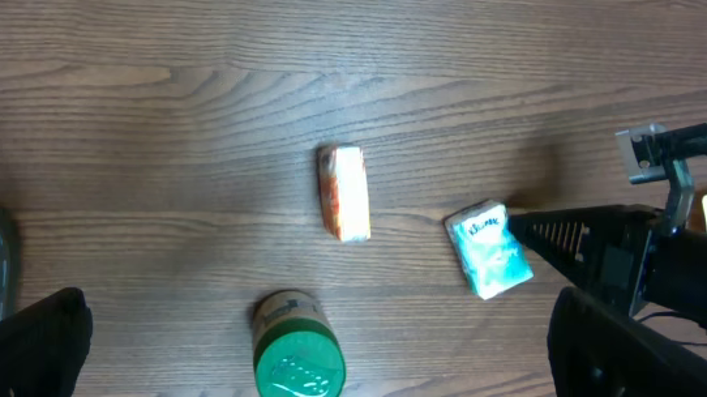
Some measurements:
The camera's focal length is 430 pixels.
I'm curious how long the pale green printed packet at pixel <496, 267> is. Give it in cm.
about 7.9 cm
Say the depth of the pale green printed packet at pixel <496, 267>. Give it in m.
about 0.376 m
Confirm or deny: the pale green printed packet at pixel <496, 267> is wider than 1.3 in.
yes
